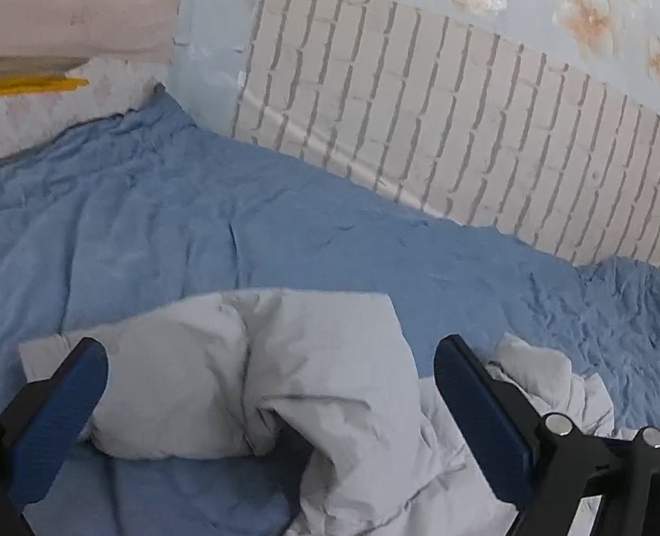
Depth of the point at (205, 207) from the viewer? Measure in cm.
80.9 cm.
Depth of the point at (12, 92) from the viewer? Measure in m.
0.657 m.
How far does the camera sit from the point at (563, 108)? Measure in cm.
115.7 cm.
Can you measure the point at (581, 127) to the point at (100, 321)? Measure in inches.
59.1 in.
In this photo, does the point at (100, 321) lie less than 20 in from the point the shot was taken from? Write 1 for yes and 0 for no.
1
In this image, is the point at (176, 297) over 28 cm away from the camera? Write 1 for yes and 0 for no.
1
